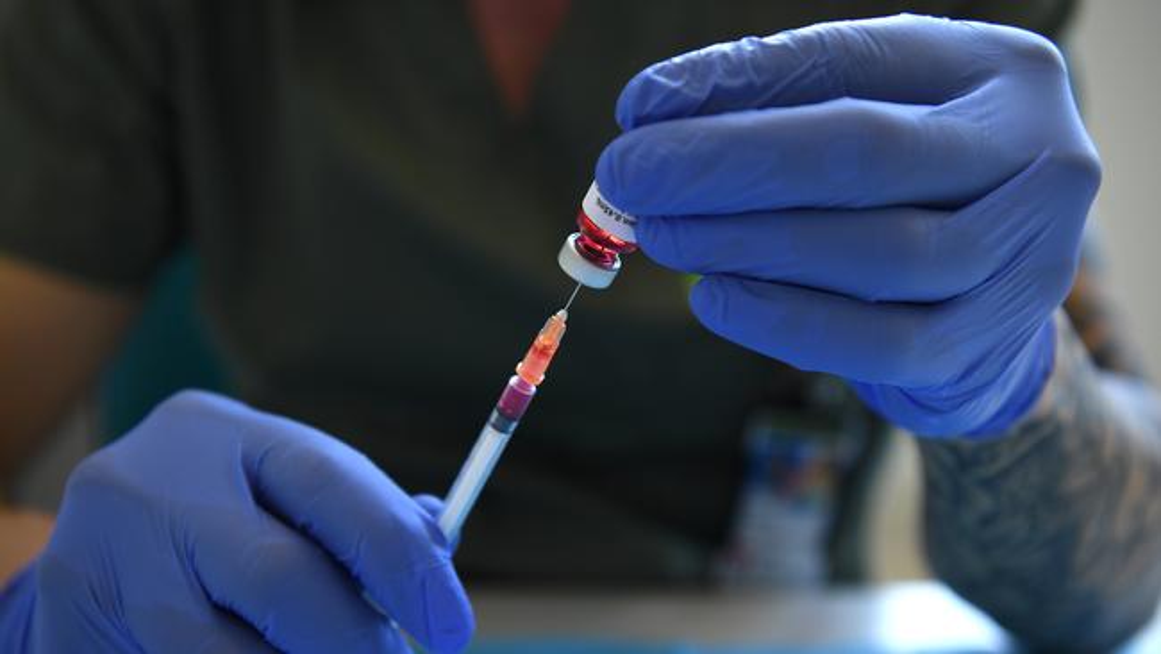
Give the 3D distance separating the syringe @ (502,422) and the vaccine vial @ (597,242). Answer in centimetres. 5cm
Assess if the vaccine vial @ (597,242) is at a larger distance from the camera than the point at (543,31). Nope
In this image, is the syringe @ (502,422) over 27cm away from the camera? Yep
